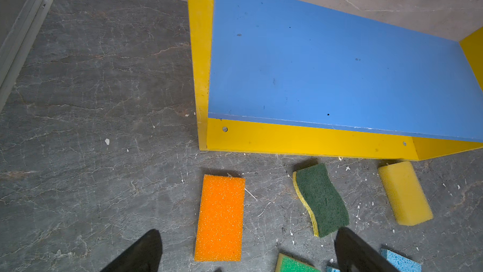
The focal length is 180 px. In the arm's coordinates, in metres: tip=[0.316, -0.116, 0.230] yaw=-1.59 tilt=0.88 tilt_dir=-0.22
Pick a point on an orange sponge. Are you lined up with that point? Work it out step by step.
Orange sponge: at (221, 207)
Going straight down, the gripper lands at: (219, 226)
Gap right in the picture ≈ 0.003 m
Gap up in the picture ≈ 0.025 m
Picture right, in the arm's axes = (cos(yaw), sin(yaw)) = (cos(-1.59), sin(-1.59)) = (-0.019, -1.000)
Picture up, in the arm's axes = (-sin(yaw), cos(yaw)) = (1.000, -0.019)
Move = gap right * picture right + gap up * picture up = 0.003 * (-0.019, -1.000) + 0.025 * (1.000, -0.019) = (0.025, -0.003) m
Goal = tip + move = (0.316, -0.116) + (0.025, -0.003) = (0.341, -0.119) m
Length of the move = sqrt(0.025^2 + (-0.003)^2) = 0.025 m
Lined up (within 0.02 m)? 0.025 >= 0.02, so no
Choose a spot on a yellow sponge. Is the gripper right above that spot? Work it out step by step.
Yellow sponge: at (407, 199)
Going straight down, the gripper lands at: (219, 226)
Gap right in the picture ≈ 0.370 m
Gap up in the picture ≈ 0.039 m
Picture right, in the arm's axes = (cos(yaw), sin(yaw)) = (cos(-1.59), sin(-1.59)) = (-0.019, -1.000)
Picture up, in the arm's axes = (-sin(yaw), cos(yaw)) = (1.000, -0.019)
Move = gap right * picture right + gap up * picture up = 0.370 * (-0.019, -1.000) + 0.039 * (1.000, -0.019) = (0.032, -0.371) m
Goal = tip + move = (0.316, -0.116) + (0.032, -0.371) = (0.348, -0.487) m
Length of the move = sqrt(0.032^2 + (-0.371)^2) = 0.372 m
Lined up (within 0.02 m)? 0.372 >= 0.02, so no
